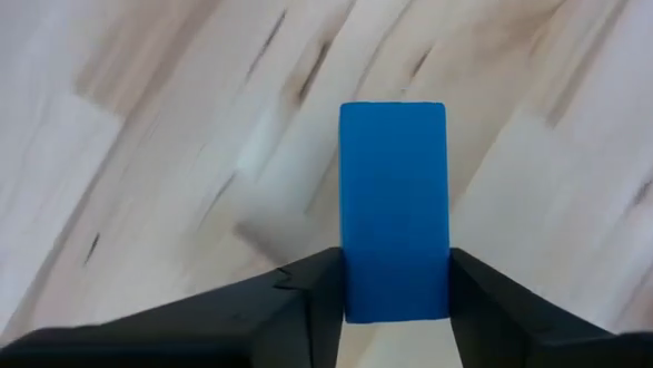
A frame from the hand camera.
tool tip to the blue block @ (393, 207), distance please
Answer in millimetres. 20 millimetres.
